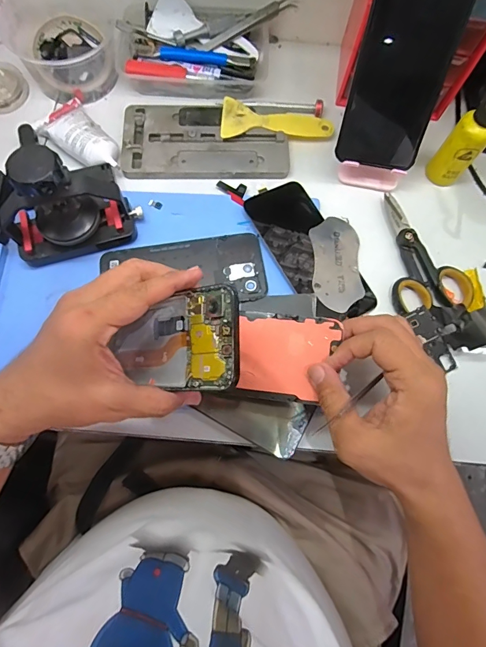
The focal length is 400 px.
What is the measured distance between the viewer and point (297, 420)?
1.157ft

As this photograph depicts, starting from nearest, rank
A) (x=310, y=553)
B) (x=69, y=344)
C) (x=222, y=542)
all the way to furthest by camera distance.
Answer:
1. (x=69, y=344)
2. (x=222, y=542)
3. (x=310, y=553)

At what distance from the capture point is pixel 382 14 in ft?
1.04

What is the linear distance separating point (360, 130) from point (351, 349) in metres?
0.22

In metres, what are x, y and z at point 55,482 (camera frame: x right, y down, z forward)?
(-0.242, 0.205, 0.523)

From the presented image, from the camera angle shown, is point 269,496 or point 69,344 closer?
point 69,344

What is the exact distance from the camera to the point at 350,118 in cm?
37.4

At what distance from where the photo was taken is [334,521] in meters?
0.50

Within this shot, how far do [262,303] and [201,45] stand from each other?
12.41 inches

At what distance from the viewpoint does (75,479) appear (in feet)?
1.67

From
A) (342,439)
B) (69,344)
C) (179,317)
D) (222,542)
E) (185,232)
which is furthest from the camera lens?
(185,232)

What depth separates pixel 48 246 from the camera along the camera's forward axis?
1.224ft

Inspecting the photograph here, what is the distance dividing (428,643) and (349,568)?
0.398 ft

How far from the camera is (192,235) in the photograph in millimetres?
401

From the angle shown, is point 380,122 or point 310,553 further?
point 310,553

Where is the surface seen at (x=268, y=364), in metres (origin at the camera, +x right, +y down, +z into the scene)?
(0.021, 0.033, 0.331)

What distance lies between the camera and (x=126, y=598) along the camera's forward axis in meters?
0.29

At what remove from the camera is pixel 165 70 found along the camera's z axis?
434mm

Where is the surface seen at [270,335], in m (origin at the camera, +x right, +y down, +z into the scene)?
(0.023, 0.009, 0.335)

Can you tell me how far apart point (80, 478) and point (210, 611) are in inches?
10.94

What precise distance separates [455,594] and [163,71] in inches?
21.81

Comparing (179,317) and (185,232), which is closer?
(179,317)

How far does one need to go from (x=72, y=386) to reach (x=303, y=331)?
0.18 metres
